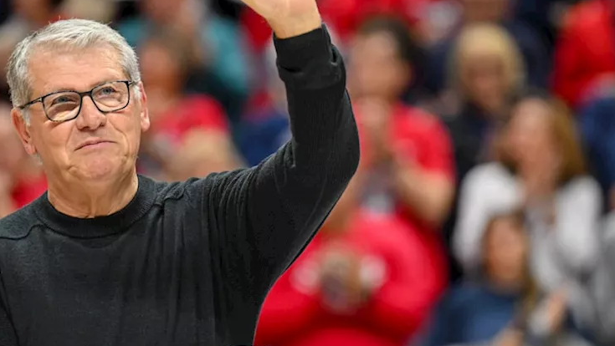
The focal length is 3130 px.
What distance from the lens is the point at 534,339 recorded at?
11.6 meters

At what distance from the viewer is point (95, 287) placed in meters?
4.93

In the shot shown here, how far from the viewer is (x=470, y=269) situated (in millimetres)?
12260

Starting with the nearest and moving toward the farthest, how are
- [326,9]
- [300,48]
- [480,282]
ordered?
[300,48] < [480,282] < [326,9]

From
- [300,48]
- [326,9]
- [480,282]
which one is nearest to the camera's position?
[300,48]

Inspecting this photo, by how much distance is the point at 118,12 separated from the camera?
15253 mm

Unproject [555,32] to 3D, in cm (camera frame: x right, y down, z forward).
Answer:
(123, -70, 1547)

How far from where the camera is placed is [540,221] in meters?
12.5

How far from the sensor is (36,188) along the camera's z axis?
1318cm

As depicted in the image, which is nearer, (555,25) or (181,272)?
(181,272)

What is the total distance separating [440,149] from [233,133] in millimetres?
1272

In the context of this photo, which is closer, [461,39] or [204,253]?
[204,253]

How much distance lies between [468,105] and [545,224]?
1.33 m

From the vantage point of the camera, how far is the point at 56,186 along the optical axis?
507 centimetres

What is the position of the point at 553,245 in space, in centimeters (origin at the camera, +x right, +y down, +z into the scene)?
(98, 29, 1246)

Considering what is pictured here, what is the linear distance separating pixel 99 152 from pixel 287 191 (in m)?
0.31

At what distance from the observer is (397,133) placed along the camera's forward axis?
13.1 metres

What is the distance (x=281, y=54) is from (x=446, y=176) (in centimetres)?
821

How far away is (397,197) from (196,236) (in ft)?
25.0

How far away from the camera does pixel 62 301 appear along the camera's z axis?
4.89 metres

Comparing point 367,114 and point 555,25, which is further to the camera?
point 555,25

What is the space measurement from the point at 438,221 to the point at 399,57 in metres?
1.52

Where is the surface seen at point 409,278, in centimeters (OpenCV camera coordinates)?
(39, 40, 1187)
